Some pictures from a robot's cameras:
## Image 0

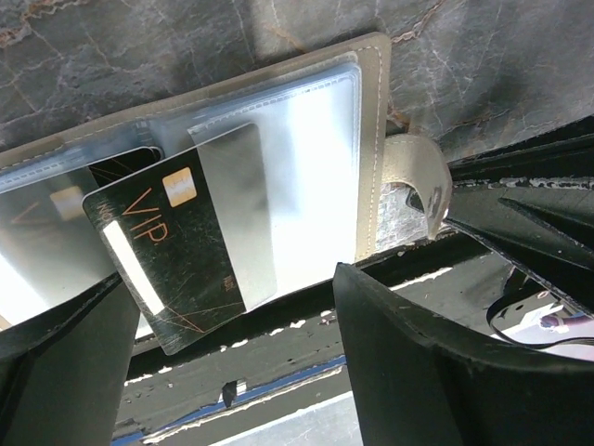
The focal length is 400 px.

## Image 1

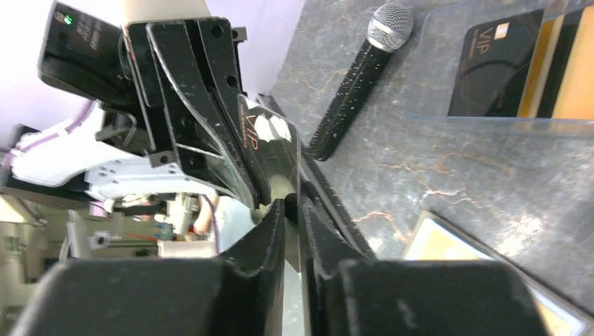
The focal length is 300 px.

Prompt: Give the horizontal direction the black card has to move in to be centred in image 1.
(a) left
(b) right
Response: a

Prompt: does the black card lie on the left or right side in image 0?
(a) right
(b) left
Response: b

